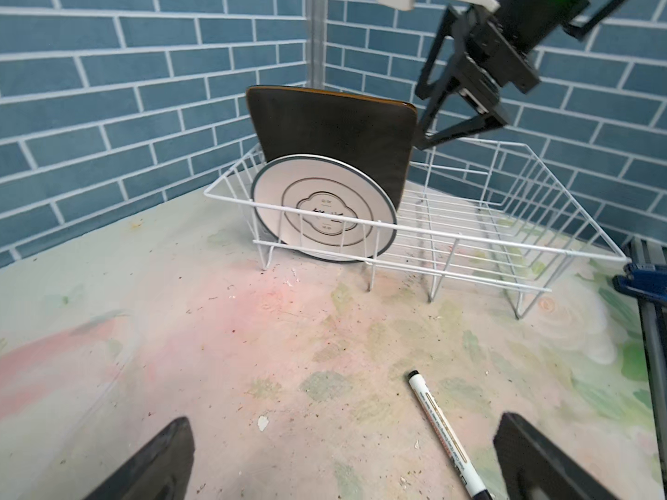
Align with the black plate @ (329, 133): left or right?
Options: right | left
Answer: left
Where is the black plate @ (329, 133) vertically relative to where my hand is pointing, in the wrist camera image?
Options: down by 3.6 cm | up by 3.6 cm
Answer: up by 3.6 cm
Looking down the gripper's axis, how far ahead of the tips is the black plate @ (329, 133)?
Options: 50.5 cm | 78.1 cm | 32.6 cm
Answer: 32.6 cm
